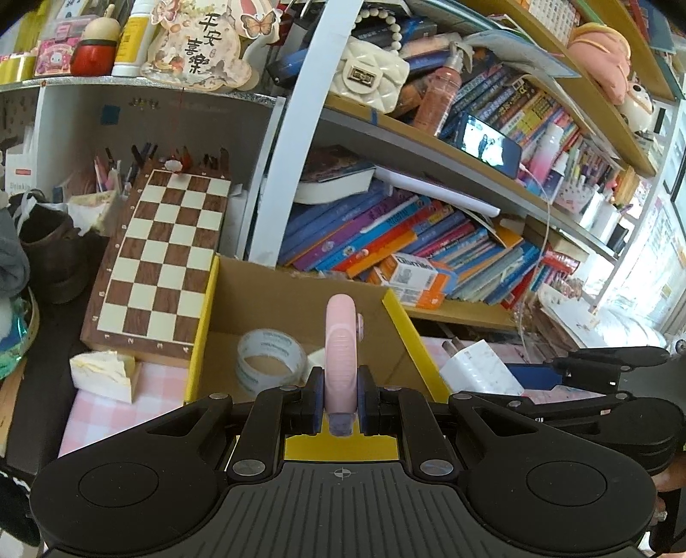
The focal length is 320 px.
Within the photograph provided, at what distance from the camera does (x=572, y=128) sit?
19.46 inches

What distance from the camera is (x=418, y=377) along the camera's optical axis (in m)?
0.34

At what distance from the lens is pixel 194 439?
0.07 metres

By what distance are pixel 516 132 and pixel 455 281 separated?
1.054 ft

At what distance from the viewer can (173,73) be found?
262 millimetres

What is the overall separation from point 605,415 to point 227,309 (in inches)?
15.77

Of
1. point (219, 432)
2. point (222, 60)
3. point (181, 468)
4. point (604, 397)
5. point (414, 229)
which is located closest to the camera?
point (181, 468)

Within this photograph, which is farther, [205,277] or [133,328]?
[205,277]

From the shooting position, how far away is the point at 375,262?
1.813ft

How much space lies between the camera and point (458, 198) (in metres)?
0.44

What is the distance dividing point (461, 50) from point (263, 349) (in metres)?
0.52

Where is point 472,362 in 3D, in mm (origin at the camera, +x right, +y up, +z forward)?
(83, -43, 193)

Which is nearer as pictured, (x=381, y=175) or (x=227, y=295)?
(x=227, y=295)

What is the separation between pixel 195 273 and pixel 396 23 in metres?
0.43

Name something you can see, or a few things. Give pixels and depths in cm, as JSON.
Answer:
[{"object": "pink cutter", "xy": [340, 356], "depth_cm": 14.6}, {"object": "yellow box", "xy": [201, 326], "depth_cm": 25.3}, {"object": "tape roll", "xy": [269, 360], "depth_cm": 40.5}]

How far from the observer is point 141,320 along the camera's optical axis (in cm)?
30.4

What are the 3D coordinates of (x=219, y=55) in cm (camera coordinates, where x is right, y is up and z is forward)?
(-13.7, 26.6, 26.0)

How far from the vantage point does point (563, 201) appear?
0.55 m
